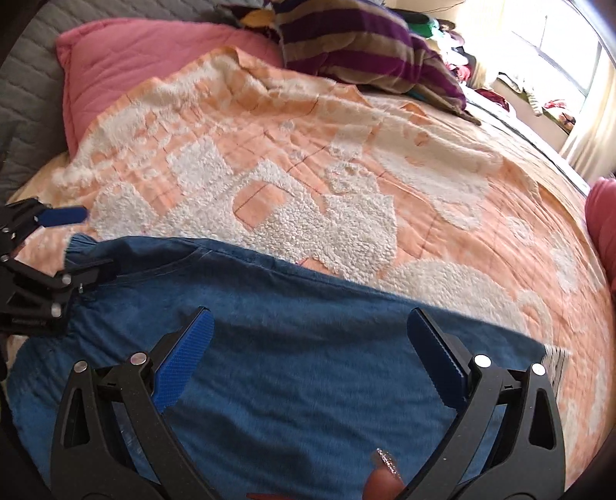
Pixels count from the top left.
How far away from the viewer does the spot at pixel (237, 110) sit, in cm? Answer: 32.4
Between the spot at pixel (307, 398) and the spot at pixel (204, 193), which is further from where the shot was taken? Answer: spot at pixel (204, 193)
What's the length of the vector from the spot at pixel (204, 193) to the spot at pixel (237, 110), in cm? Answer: 19.4
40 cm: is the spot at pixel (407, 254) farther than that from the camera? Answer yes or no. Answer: No
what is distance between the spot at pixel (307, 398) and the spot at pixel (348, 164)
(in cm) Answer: 24.5
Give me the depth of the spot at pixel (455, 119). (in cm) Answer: 44.6
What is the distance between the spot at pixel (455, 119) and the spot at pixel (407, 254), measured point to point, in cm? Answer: 49.4
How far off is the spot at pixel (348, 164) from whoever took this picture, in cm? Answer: 26.9
